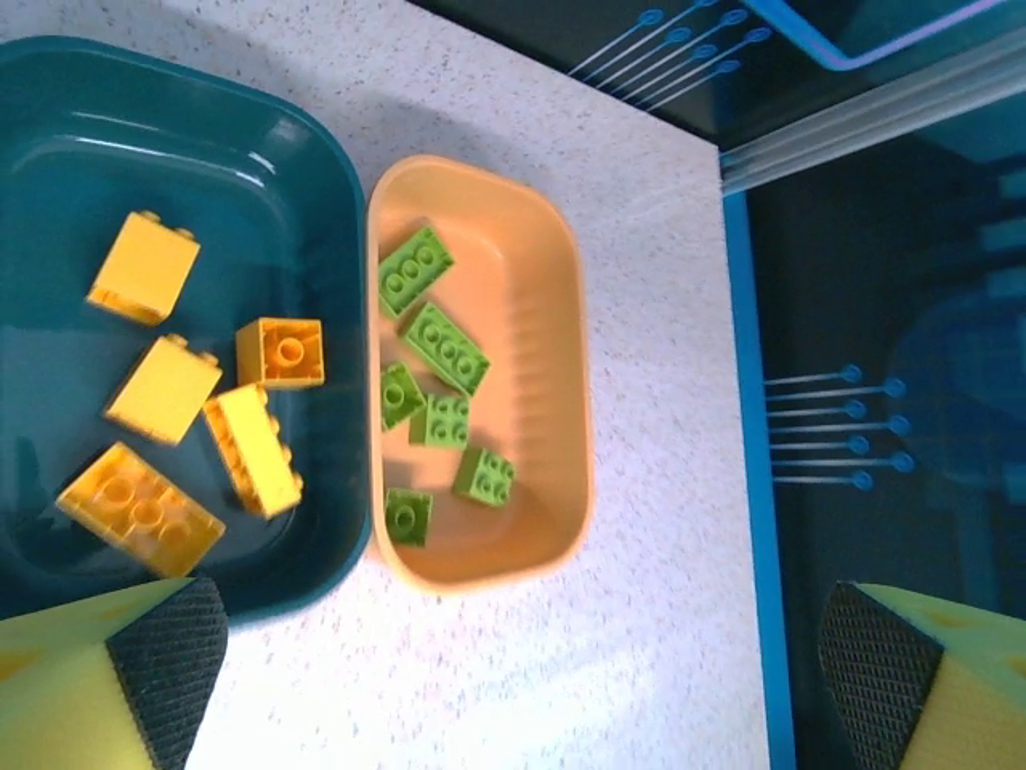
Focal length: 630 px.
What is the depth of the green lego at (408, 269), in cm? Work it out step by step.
Physical size ≈ 3.1 cm
Edge pixels: (392, 252), (426, 288)
Size in the image = √((426 - 392)² + (288 - 252)²) = 50 px
Distance = focal length × physical size / size in the image = 630 × 3.1 / 50 = 39.1 cm
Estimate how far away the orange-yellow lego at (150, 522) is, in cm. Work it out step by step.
Physical size ≈ 6.3 cm
Edge pixels: (85, 471), (198, 560)
Size in the image = √((198 - 85)² + (560 - 471)²) = 144 px
Distance = focal length × physical size / size in the image = 630 × 6.3 / 144 = 27.6 cm
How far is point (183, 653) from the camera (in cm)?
8.3
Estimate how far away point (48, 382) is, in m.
0.279
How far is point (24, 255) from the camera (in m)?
0.278
